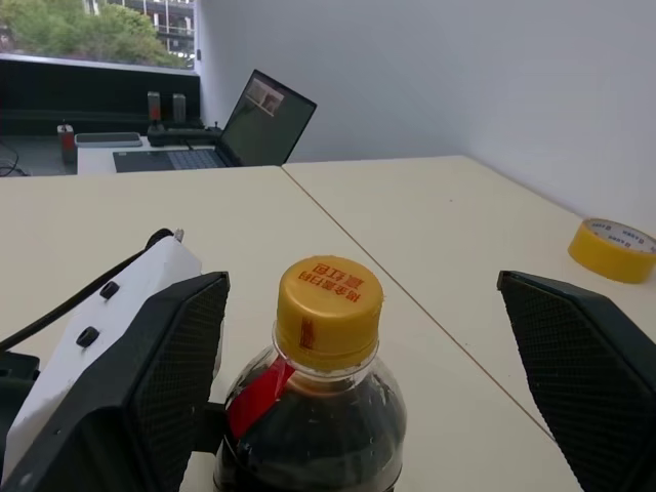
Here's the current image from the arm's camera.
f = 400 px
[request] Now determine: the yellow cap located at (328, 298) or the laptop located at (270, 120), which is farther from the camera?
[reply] laptop
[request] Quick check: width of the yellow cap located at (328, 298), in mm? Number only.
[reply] 26
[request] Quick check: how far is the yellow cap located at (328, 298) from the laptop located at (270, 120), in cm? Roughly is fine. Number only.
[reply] 87
